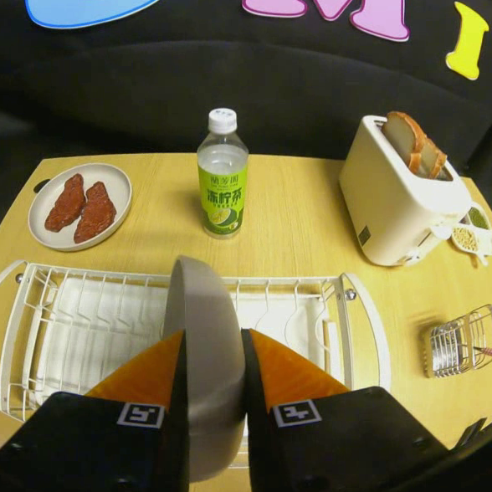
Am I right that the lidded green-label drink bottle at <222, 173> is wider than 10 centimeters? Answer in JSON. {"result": false}
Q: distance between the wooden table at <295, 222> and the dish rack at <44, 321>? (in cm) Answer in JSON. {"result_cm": 42.8}
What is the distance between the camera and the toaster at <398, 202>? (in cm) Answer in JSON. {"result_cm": 28.7}
